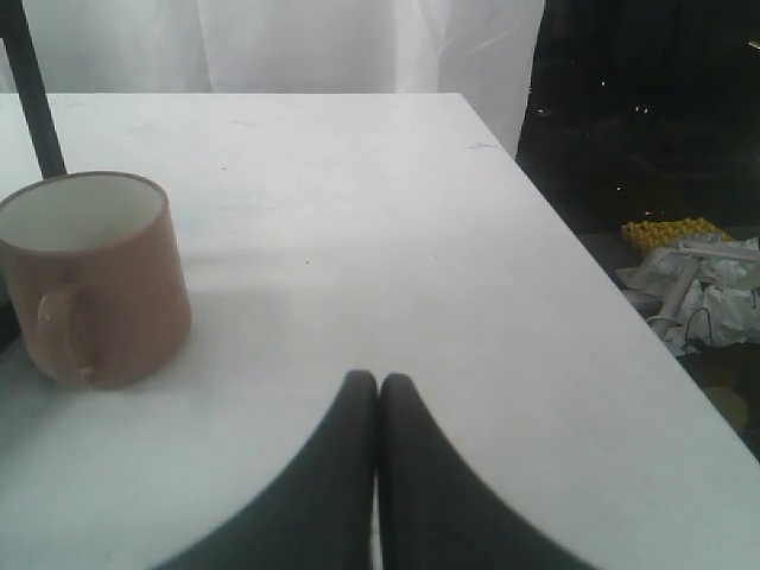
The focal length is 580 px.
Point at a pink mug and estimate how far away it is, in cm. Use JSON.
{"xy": [97, 277], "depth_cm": 28.5}
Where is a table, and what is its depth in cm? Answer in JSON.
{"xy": [391, 214], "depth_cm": 50.9}
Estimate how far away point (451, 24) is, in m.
0.839
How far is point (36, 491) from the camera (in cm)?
27.9
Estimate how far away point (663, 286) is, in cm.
139.5
